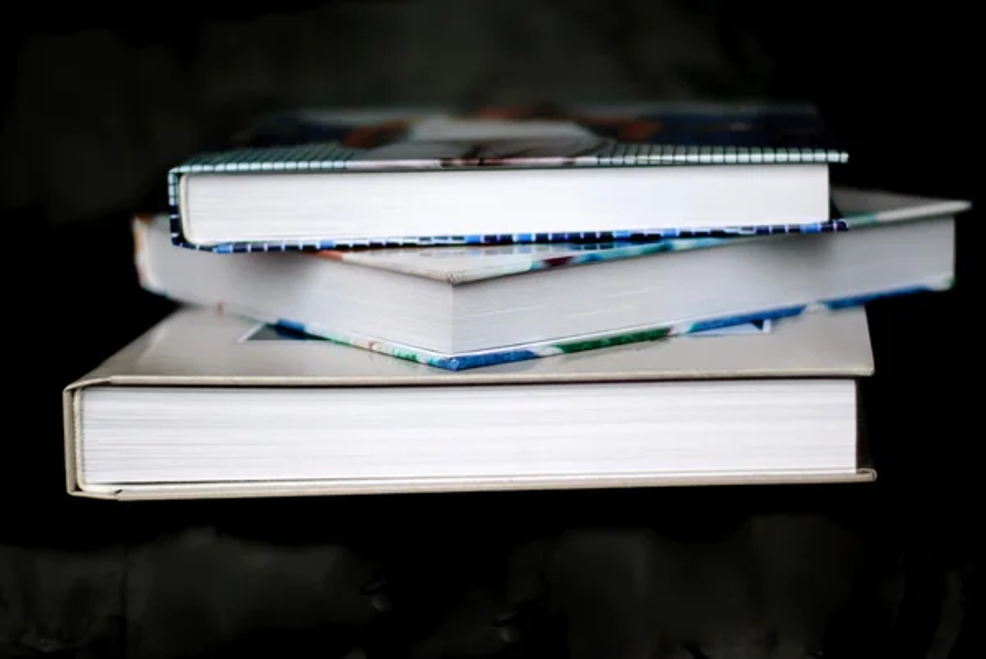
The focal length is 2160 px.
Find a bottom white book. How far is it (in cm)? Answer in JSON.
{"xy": [465, 421], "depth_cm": 46.1}
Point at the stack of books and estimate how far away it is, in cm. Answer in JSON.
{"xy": [505, 308], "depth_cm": 46.8}
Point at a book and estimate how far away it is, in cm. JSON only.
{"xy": [561, 281], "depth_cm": 47.7}
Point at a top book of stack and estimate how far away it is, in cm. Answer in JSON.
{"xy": [505, 178], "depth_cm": 49.4}
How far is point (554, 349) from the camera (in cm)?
47.5
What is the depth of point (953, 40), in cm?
65.4
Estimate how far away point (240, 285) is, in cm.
52.9
